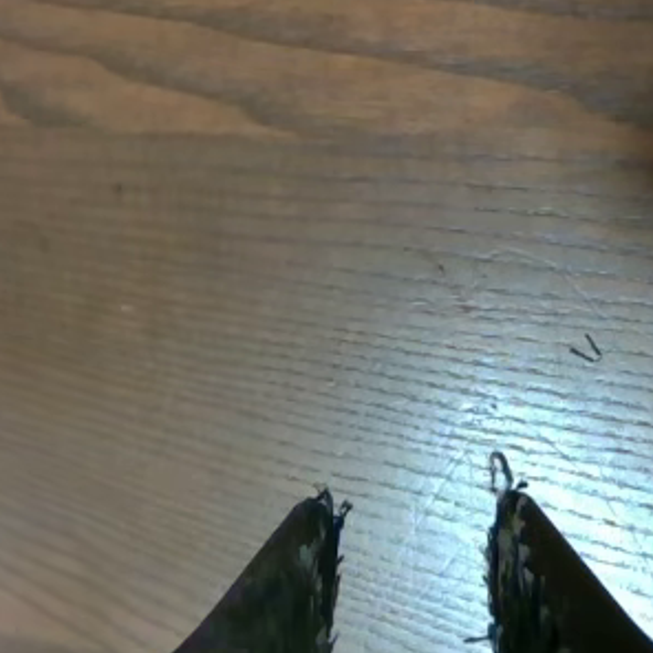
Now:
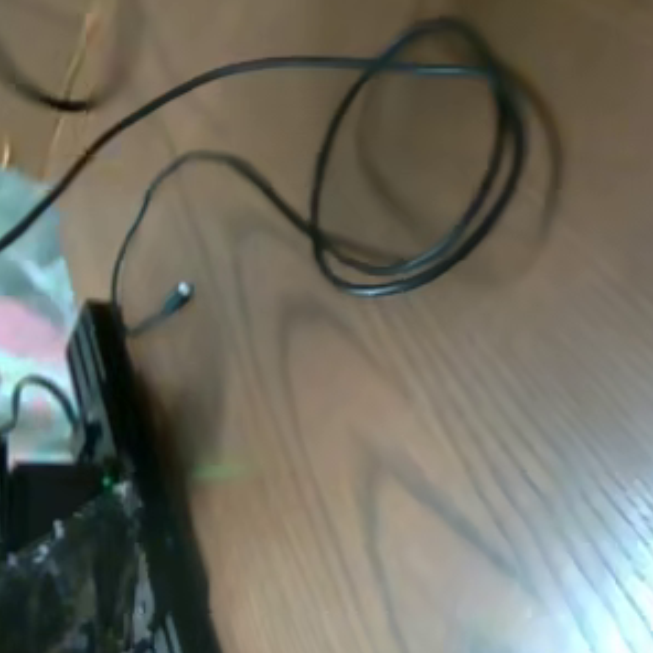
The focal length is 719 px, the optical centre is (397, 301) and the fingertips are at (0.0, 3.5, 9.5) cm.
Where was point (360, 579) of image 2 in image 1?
out of view
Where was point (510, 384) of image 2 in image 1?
[7, 505]
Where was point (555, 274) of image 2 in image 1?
out of view
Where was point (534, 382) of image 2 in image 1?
[20, 490]
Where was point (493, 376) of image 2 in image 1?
out of view
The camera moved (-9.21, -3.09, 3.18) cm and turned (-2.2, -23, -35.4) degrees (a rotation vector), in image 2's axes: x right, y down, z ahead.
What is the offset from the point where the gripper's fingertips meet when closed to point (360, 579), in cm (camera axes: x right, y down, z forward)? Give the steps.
Same point in image 1: out of view, so can't triangulate
Depth by eye ≈ 31.6 cm
Right of the camera = (x - centre x) * depth / focal length = (360 - 397) * 31.6 / 719 = -1.6 cm
Down from the camera = (y - centre y) * depth / focal length = (579 - 301) * 31.6 / 719 = 12.2 cm
From the fingertips = (right, down, depth) - fingertips = (-1.6, 12.2, 31.6) - (0.0, 3.5, 9.5) = (-1.6, 8.7, 22.1) cm
Would the fingertips close on that exact spot? no
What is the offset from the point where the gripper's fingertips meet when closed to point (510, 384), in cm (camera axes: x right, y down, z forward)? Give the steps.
Same point in image 1: (7, 505)
Lens distortion: small
Corrected for the turn = (7, 505) rotated by (2.2, 23, 35.4) degrees = (284, 305)
Shift in x = 284 - 510 = -226 px
Pixels from centre = 284 - 397 = -113 px
Depth = (focal length * move right - pixels from centre * move ahead) / shift = (719 * (-9.21) - (-113) * 3.18) / (-226) = (-6621.99 - (-359.34)) / (-226) = -6262.65 / (-226) = 27.7 cm
Right of the camera = (x - centre x) * depth / focal length = (510 - 397) * 27.7 / 719 = 4.4 cm
Down from the camera = (y - centre y) * depth / focal length = (384 - 301) * 27.7 / 719 = 3.2 cm
From the fingertips = (right, down, depth) - fingertips = (4.4, 3.2, 27.7) - (0.0, 3.5, 9.5) = (4.4, -0.3, 18.2) cm
Would the fingertips close on that exact spot? no
